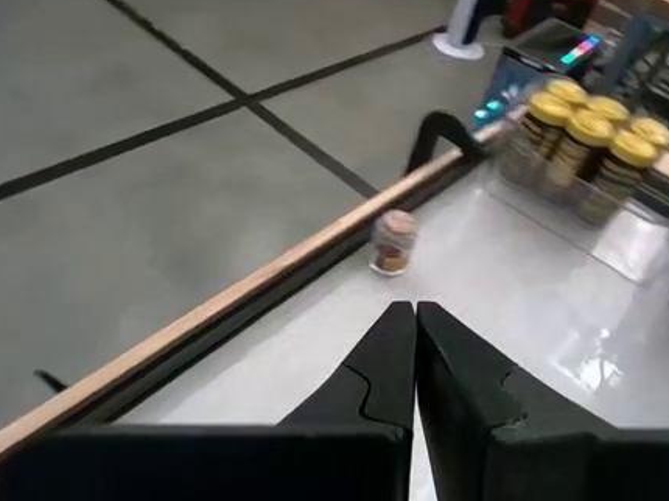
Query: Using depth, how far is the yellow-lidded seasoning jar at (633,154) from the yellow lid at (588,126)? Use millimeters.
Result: They're about 56mm apart.
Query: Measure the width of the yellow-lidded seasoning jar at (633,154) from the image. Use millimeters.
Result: Somewhere near 45mm.
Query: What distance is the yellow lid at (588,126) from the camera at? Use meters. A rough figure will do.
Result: I'd estimate 0.56m.
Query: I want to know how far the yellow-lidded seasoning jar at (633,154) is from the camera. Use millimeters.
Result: The camera is 543mm from the yellow-lidded seasoning jar at (633,154).
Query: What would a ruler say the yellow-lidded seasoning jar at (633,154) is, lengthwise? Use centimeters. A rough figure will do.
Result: I'd put the yellow-lidded seasoning jar at (633,154) at 11cm.
